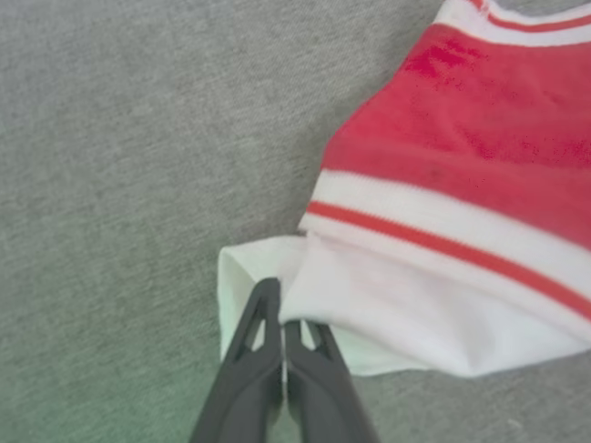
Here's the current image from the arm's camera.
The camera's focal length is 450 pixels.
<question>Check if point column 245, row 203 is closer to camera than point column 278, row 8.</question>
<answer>Yes.</answer>
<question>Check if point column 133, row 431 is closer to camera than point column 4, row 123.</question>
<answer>Yes.</answer>
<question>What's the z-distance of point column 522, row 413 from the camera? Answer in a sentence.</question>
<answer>Relative to the camera, point column 522, row 413 sits at a depth of 13.7 cm.</answer>
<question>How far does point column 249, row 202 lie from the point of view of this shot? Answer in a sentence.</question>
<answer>Relative to the camera, point column 249, row 202 sits at a depth of 15.0 cm.</answer>
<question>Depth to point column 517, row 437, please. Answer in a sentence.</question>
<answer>Measured from the camera, point column 517, row 437 is 13.5 cm away.</answer>
